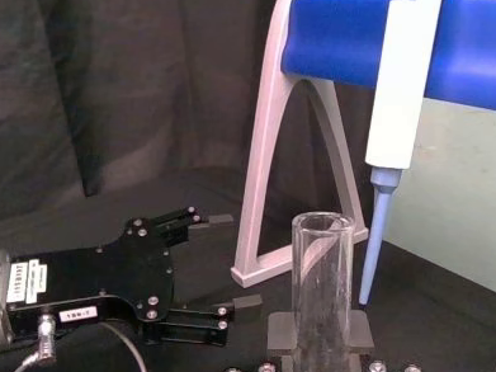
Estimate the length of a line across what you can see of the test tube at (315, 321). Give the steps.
Actual size ≈ 1.5 cm
Edges: (294, 321), (348, 321)
Size in pixels = 348 − 294 = 54 px
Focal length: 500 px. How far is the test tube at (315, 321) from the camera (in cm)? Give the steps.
Distance = focal length × actual size / size in pixels = 500 × 1.5 / 54 = 13.9 cm
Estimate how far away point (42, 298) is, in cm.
29.2
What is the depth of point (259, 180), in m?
0.48
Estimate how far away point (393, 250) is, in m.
0.55
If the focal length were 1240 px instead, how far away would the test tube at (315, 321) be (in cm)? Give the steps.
Distance = focal length × actual size / size in pixels = 1240 × 1.5 / 54 = 34.4 cm
